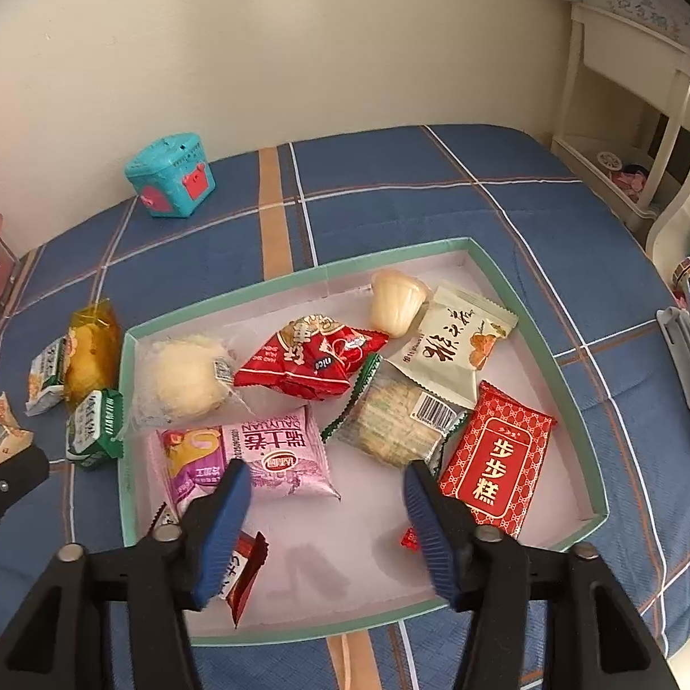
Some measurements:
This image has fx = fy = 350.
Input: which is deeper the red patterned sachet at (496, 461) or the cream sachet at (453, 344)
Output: The cream sachet.
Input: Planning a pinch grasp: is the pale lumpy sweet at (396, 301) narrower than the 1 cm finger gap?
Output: No.
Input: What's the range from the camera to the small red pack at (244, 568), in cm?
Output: 16.3 cm.
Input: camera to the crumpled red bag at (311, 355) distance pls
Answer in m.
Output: 0.193 m.
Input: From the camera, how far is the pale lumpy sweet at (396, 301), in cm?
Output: 22.3 cm.
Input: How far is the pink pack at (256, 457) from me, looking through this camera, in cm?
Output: 17.3 cm.
